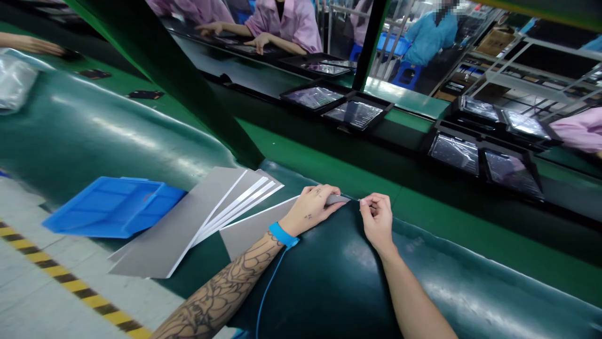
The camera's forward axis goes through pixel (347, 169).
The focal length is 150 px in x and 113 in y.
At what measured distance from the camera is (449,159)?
1.652 ft

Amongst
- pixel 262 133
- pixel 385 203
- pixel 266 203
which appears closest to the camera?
pixel 385 203

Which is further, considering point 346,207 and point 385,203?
point 346,207

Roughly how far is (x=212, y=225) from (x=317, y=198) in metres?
0.251

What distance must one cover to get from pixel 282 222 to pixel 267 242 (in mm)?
47

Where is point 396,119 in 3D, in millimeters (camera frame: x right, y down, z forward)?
(228, -306, 684)

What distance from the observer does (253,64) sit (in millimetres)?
772

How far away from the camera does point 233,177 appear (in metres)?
0.385

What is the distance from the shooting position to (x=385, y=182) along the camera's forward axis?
0.463 meters

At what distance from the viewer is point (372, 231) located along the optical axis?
11.98 inches

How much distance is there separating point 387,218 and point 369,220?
4.0cm

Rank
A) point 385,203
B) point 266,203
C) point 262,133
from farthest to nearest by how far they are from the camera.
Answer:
point 262,133, point 266,203, point 385,203

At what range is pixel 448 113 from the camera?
0.740 metres

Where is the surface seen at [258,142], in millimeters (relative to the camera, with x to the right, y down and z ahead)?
(-288, -110, 473)

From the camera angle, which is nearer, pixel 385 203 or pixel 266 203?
pixel 385 203

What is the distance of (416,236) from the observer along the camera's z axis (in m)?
0.369

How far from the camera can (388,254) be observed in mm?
292

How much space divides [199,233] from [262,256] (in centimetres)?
17.0

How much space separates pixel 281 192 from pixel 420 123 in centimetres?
70.8

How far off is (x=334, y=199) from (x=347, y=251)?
161mm

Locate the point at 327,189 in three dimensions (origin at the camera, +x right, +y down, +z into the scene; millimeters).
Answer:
(-43, 59, 313)

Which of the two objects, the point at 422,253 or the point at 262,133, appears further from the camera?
the point at 262,133

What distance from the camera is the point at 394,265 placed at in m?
0.287
